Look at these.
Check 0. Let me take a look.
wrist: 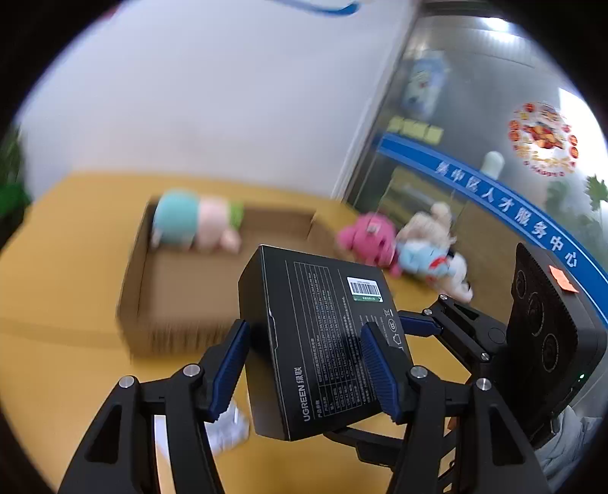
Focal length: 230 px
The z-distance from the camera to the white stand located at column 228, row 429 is 194 mm.
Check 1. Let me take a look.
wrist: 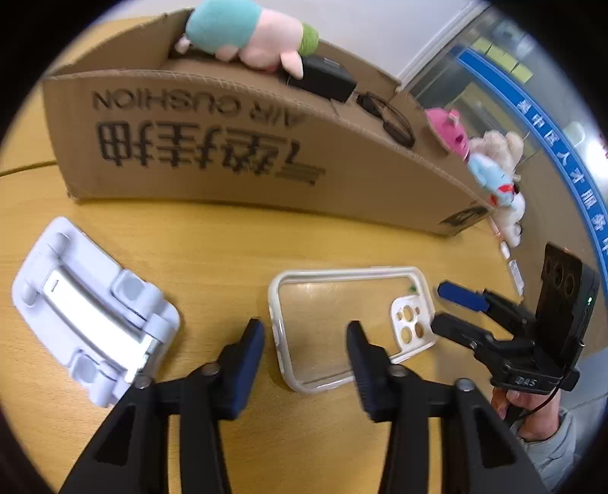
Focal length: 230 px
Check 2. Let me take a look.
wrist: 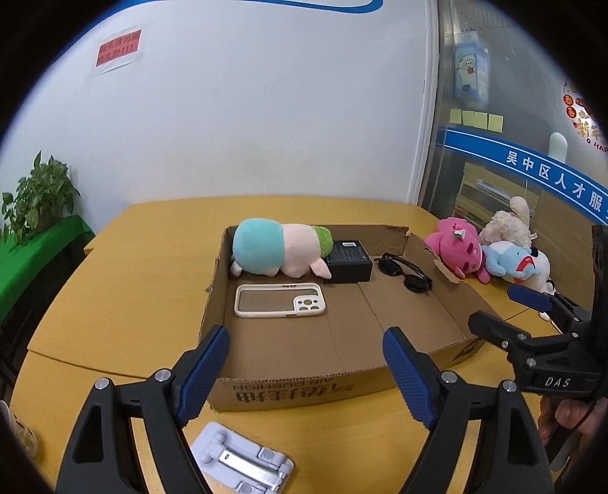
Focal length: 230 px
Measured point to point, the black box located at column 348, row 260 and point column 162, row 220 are 608 mm apart.
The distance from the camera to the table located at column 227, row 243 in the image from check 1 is 137 mm.
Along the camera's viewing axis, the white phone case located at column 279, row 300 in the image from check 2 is 397 mm out.
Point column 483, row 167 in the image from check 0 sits 608 mm from the camera.
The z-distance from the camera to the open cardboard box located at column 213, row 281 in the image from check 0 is 400 mm.
